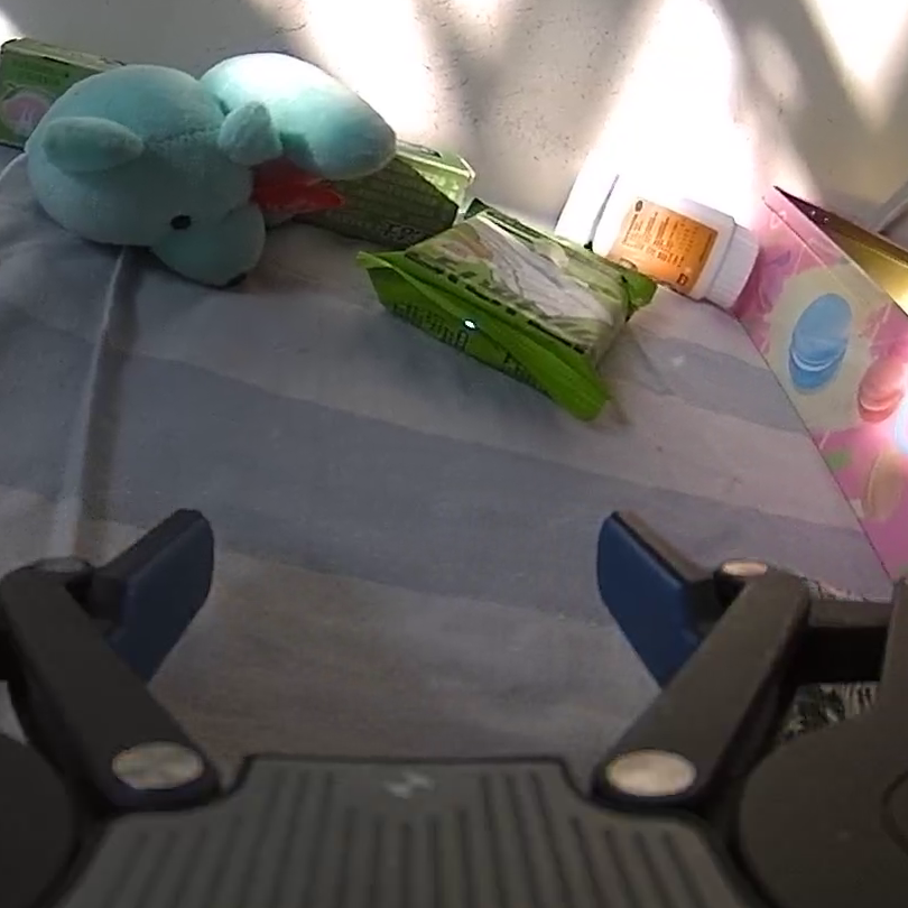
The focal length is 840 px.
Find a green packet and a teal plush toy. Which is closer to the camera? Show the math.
Green packet: pixel (526, 302), depth ≈ 27.7 cm
Teal plush toy: pixel (140, 155), depth ≈ 22.1 cm
Depths: 22.1 < 27.7
Closer: teal plush toy
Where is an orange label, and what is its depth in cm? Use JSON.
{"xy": [669, 246], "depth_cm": 41.6}
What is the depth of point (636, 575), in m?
0.119
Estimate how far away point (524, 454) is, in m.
0.246
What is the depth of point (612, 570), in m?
0.129
